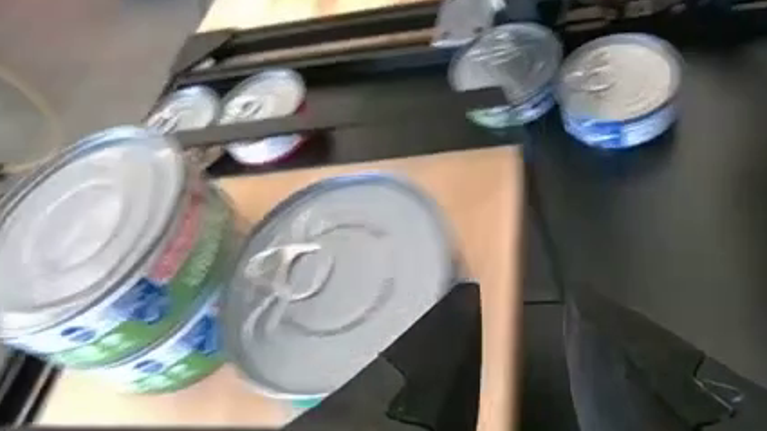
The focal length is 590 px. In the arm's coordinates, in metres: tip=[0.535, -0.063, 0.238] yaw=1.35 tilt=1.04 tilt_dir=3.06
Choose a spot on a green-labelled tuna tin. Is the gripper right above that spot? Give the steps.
Green-labelled tuna tin: at (101, 255)
Spot straight below the gripper: below the image
Error right in the image: about -0.143 m
Error up in the image: about 0.053 m
Image right, in the arm's axes = (cos(yaw), sin(yaw)) = (cos(1.35), sin(1.35)) = (0.219, 0.976)
Image up, in the arm's axes = (-sin(yaw), cos(yaw)) = (-0.976, 0.219)
Move = error right * image right + error up * image up = -0.143 * (0.219, 0.976) + 0.053 * (-0.976, 0.219) = (-0.083, -0.128) m
New position = tip + move = (0.535, -0.063) + (-0.083, -0.128) = (0.452, -0.191) m
Length of the move = sqrt((-0.083)^2 + (-0.128)^2) = 0.153 m
Lined up (within 0.02 m)? 0.153 >= 0.02, so no
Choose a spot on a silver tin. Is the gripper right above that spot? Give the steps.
Silver tin: at (511, 60)
Spot straight below the gripper: below the image
Error right in the image: about -0.026 m
Error up in the image: about 0.324 m
Image right, in the arm's axes = (cos(yaw), sin(yaw)) = (cos(1.35), sin(1.35)) = (0.219, 0.976)
Image up, in the arm's axes = (-sin(yaw), cos(yaw)) = (-0.976, 0.219)
Move = error right * image right + error up * image up = -0.026 * (0.219, 0.976) + 0.324 * (-0.976, 0.219) = (-0.322, 0.046) m
New position = tip + move = (0.535, -0.063) + (-0.322, 0.046) = (0.213, -0.017) m
Length of the move = sqrt((-0.322)^2 + 0.046^2) = 0.325 m
Lined up (within 0.02 m)? 0.325 >= 0.02, so no
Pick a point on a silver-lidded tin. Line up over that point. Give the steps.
Silver-lidded tin: at (343, 273)
Spot straight below the gripper: below the image
Error right in the image: about -0.073 m
Error up in the image: about 0.057 m
Image right, in the arm's axes = (cos(yaw), sin(yaw)) = (cos(1.35), sin(1.35)) = (0.219, 0.976)
Image up, in the arm's axes = (-sin(yaw), cos(yaw)) = (-0.976, 0.219)
Move = error right * image right + error up * image up = -0.073 * (0.219, 0.976) + 0.057 * (-0.976, 0.219) = (-0.072, -0.059) m
New position = tip + move = (0.535, -0.063) + (-0.072, -0.059) = (0.463, -0.122) m
Length of the move = sqrt((-0.072)^2 + (-0.059)^2) = 0.093 m
Lined up already (within 0.02 m)? 0.093 >= 0.02, so no
